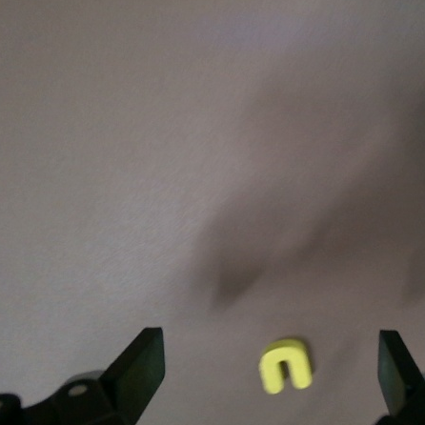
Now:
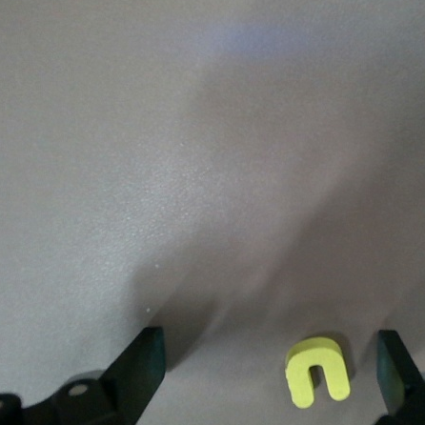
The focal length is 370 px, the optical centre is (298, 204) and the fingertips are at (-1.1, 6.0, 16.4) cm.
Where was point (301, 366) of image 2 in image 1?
[272, 361]
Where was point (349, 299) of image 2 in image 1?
[312, 310]
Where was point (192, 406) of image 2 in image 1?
[187, 390]
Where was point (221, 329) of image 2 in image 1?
[211, 331]
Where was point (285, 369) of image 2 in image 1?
[259, 363]
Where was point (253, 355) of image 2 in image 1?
[236, 352]
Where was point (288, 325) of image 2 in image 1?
[264, 329]
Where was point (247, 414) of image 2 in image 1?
[229, 398]
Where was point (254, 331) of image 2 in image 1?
[238, 333]
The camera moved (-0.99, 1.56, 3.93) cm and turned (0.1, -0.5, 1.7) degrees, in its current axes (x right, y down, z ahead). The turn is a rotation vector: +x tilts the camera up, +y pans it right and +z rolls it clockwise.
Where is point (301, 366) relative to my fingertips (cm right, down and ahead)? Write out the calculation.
In image 1: (272, 361)
Lens distortion: small
Without the rotation = (272, 361) rotated by (-0.1, 0.5, -1.7) degrees = (280, 362)
Shift in x = 280 - 301 = -21 px
Pixels from centre = 280 - 298 = -18 px
Depth = (focal length * move right - pixels from centre * move ahead) / shift = (370 * (-0.99) - (-18) * 3.93) / (-21) = (-366.3 - (-70.74)) / (-21) = -295.56 / (-21) = 14.1 cm
Right of the camera = (x - centre x) * depth / focal length = (301 - 298) * 14.1 / 370 = 0.1 cm
Down from the camera = (y - centre y) * depth / focal length = (366 - 204) * 14.1 / 370 = 6.2 cm
From the fingertips = (right, down, depth) - fingertips = (0.1, 6.2, 14.1) - (-1.1, 6.0, 16.4) = (1.2, 0.2, -2.3) cm
If I closed now, would that point be between the fingertips? yes
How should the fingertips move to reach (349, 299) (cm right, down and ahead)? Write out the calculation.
In image 1: (312, 310)
Lens distortion: small
Without the rotation = (312, 310) rotated by (-0.1, 0.5, -1.7) degrees = (318, 310)
Shift in x = 318 - 349 = -31 px
Pixels from centre = 318 - 298 = 20 px
Depth = (focal length * move right - pixels from centre * move ahead) / shift = (370 * (-0.99) - 20 * 3.93) / (-31) = (-366.3 - 78.6) / (-31) = -444.9 / (-31) = 14.4 cm
Right of the camera = (x - centre x) * depth / focal length = (349 - 298) * 14.4 / 370 = 2.0 cm
Down from the camera = (y - centre y) * depth / focal length = (299 - 204) * 14.4 / 370 = 3.7 cm
From the fingertips = (right, down, depth) - fingertips = (2.0, 3.7, 14.4) - (-1.1, 6.0, 16.4) = (3.1, -2.3, -2.0) cm
If I closed now, would that point be between the fingertips? no
